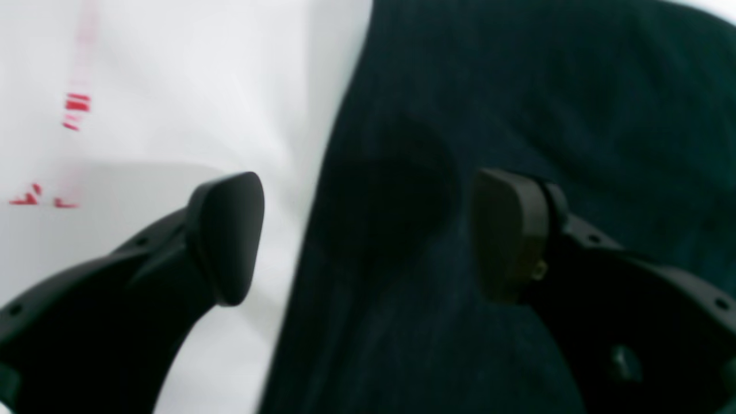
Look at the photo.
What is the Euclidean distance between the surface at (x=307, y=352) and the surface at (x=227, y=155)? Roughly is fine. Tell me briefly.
Approximately 3 in.
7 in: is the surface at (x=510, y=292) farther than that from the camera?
Nope
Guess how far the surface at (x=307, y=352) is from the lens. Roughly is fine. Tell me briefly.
It's roughly 5 in from the lens.
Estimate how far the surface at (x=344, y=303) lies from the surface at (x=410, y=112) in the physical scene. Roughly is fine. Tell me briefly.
I get 3 in.
